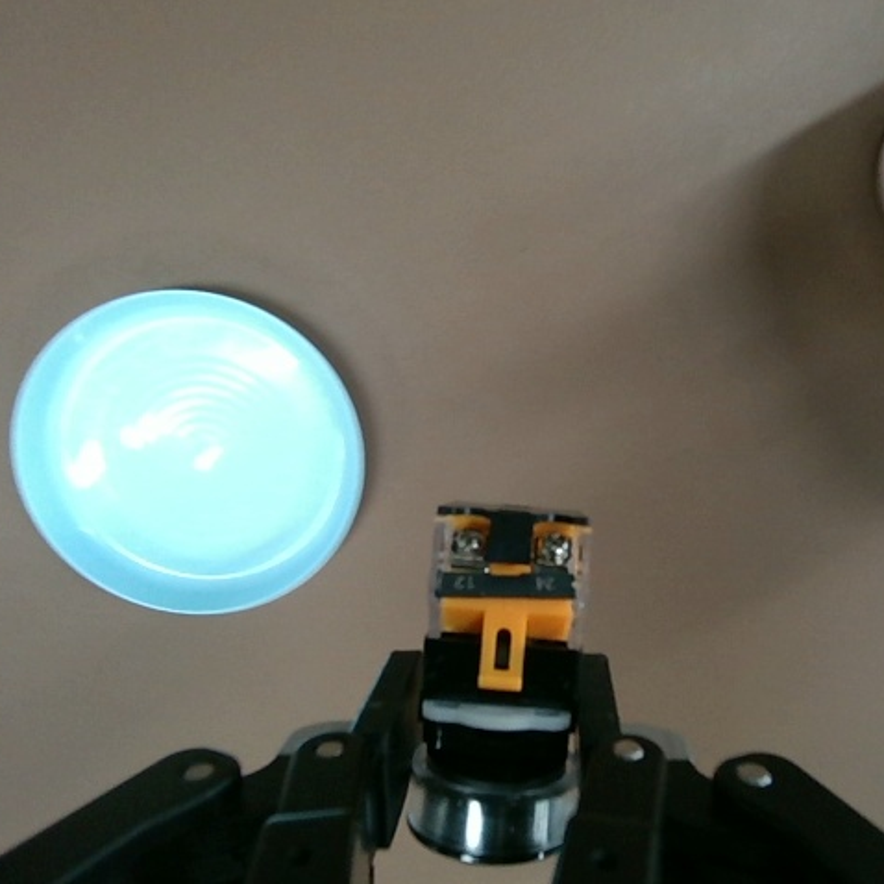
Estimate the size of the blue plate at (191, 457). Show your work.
Actual size ≈ 18.7 cm
Edges: (12, 452), (363, 452)
Size in pixels = 363 - 12 = 351 px
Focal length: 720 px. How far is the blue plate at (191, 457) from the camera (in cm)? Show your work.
Distance = focal length * actual size / size in pixels = 720 * 18.7 / 351 = 38.4 cm
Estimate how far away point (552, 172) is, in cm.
40.7
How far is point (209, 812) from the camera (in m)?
0.104
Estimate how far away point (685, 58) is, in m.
0.403
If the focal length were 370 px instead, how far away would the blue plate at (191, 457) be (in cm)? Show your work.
Distance = focal length * actual size / size in pixels = 370 * 18.7 / 351 = 19.7 cm
